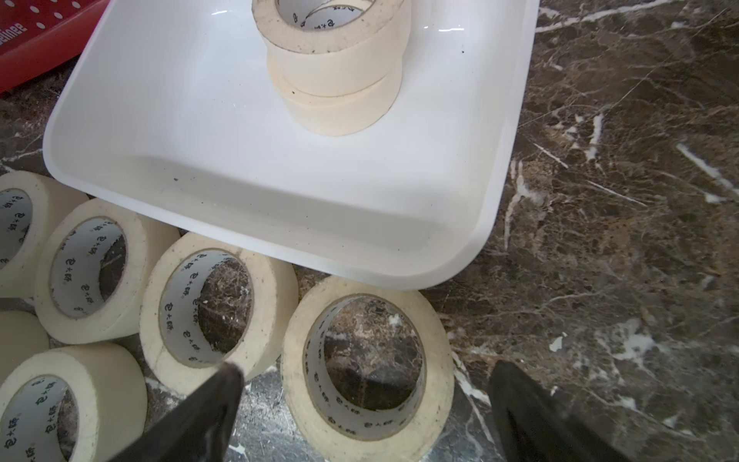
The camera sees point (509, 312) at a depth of 18.9 cm.
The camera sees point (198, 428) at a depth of 7.1 cm.
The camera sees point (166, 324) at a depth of 20.2 cm.
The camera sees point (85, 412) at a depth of 19.5 cm.
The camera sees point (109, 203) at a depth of 23.1 cm.
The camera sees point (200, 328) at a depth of 22.9 cm.
